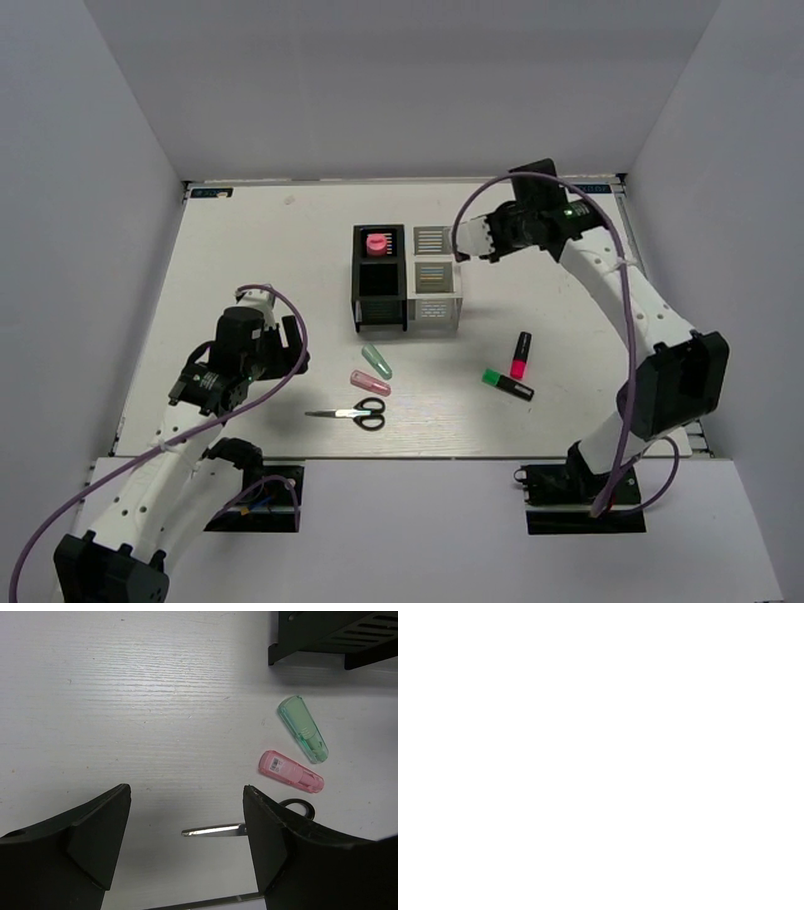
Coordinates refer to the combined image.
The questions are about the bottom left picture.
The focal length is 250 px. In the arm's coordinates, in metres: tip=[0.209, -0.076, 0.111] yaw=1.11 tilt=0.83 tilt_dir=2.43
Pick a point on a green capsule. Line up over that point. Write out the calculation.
Green capsule: pixel (301, 728)
Going straight down, the gripper lands at: (163, 770)
Gap right in the picture ≈ 0.149 m
Gap up in the picture ≈ 0.044 m
Picture right, in the arm's axes = (cos(yaw), sin(yaw)) = (cos(1.11), sin(1.11)) = (0.445, 0.896)
Picture up, in the arm's axes = (-sin(yaw), cos(yaw)) = (-0.896, 0.445)
Move = gap right × picture right + gap up × picture up = 0.149 × (0.445, 0.896) + 0.044 × (-0.896, 0.445) = (0.027, 0.153) m
Goal = tip + move = (0.209, -0.076) + (0.027, 0.153) = (0.236, 0.077) m
Distance to move = √(0.027² + 0.153²) = 0.155 m
Lined up to begin with (within 0.02 m)? 0.155 ≥ 0.02, so no
